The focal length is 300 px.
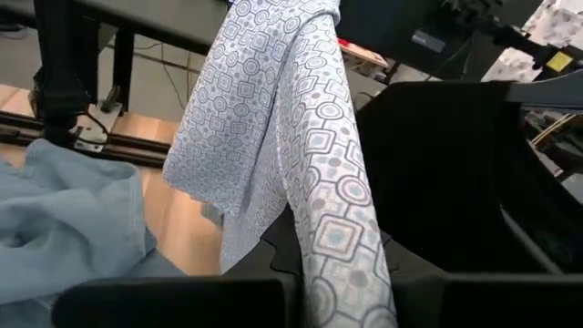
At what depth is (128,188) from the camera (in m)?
0.536

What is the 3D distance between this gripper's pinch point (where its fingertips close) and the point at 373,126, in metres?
0.322

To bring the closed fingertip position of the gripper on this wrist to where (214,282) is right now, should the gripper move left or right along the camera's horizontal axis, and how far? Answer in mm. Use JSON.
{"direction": "left", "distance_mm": 19}

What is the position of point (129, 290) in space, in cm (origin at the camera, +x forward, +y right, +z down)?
(3.4, -1.9, 1.5)

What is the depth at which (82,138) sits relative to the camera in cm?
63.4

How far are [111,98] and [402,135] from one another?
0.719 m

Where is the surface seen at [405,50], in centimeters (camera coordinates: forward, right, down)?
(95.8, 38.5, -37.1)

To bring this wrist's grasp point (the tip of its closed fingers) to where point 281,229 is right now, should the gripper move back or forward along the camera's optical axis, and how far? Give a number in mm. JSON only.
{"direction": "back", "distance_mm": 30}

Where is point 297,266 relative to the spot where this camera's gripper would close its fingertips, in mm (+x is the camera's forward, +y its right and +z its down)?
(-48, -9, 3)

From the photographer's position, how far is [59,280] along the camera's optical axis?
14.84 inches

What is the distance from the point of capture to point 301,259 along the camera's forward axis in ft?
0.213

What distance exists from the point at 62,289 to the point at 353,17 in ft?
3.019

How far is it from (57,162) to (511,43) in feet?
3.844

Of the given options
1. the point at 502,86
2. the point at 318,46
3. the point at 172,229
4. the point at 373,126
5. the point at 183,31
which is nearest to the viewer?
the point at 318,46

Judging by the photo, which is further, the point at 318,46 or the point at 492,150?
the point at 492,150

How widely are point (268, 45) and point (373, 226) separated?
0.103m

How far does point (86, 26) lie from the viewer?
821mm

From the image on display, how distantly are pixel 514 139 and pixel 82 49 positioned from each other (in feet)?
3.433

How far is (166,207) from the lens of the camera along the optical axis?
2.050ft

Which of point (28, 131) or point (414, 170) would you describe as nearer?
point (414, 170)

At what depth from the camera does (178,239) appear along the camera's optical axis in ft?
1.919

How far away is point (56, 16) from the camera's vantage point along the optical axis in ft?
1.563

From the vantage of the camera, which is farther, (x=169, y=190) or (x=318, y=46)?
(x=169, y=190)

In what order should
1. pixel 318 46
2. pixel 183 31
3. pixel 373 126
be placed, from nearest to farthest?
1. pixel 318 46
2. pixel 373 126
3. pixel 183 31

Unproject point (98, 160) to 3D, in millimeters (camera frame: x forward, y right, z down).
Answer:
(611, -397, -7)

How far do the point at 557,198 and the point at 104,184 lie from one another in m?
0.653

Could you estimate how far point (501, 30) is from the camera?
0.848 meters
